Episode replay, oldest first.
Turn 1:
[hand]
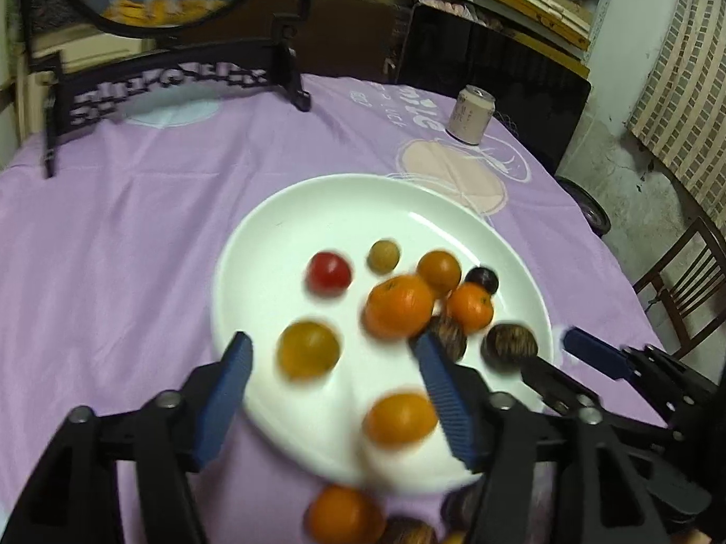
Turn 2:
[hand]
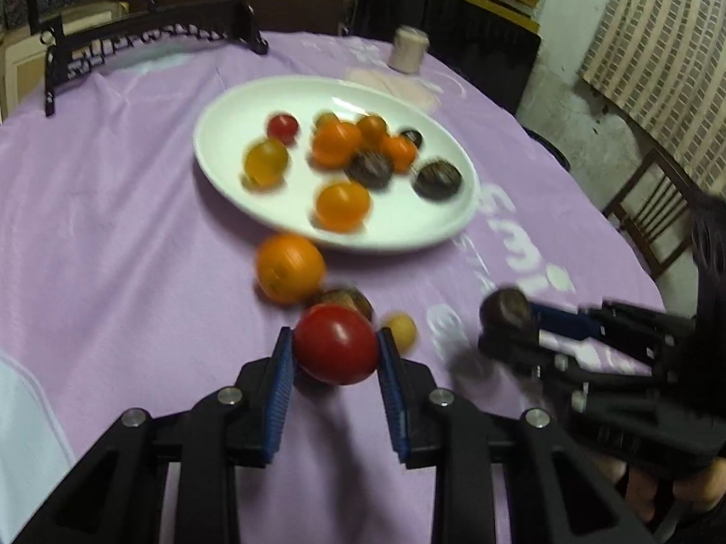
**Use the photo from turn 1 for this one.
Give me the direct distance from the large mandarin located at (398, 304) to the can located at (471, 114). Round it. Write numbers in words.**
forty centimetres

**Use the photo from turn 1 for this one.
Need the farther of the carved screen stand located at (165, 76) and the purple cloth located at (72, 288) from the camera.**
the carved screen stand

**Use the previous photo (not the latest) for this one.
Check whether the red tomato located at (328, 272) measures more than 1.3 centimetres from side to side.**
yes

